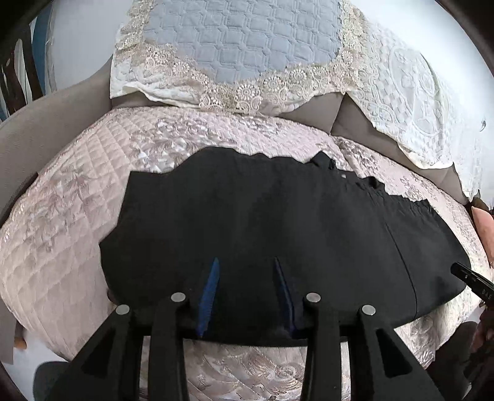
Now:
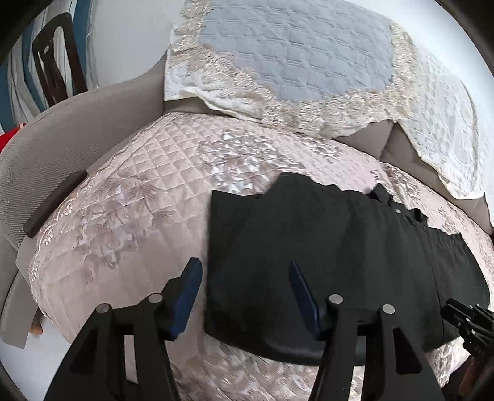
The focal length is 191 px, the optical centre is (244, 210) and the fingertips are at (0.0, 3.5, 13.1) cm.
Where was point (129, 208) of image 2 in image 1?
[65, 199]
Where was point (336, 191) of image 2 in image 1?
[263, 159]
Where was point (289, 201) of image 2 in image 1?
[207, 175]
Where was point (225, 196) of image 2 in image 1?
[141, 175]
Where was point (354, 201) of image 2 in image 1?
[284, 167]
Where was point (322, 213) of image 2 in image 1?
[245, 184]
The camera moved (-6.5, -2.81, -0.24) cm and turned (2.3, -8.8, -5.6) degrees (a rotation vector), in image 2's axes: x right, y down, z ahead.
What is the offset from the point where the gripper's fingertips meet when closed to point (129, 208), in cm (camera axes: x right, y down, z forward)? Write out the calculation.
In image 1: (65, 199)
Lens distortion: too large to triangulate
Estimated depth ≈ 20.8 cm
Right of the camera ≈ -14.5 cm
Down from the camera ≈ -0.3 cm
From the fingertips = (right, down, depth) - fingertips = (-14.5, -0.3, 20.8) - (0.0, 3.5, 13.1) = (-14.5, -3.8, 7.7) cm
Between the fingers? no
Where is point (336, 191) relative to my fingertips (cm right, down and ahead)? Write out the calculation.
In image 1: (263, 159)
Lens distortion: too large to triangulate
Estimated depth ≈ 25.6 cm
Right of the camera ≈ 13.5 cm
Down from the camera ≈ -2.9 cm
From the fingertips = (right, down, depth) - fingertips = (13.5, -2.9, 25.6) - (0.0, 3.5, 13.1) = (13.5, -6.4, 12.5) cm
Between the fingers? no
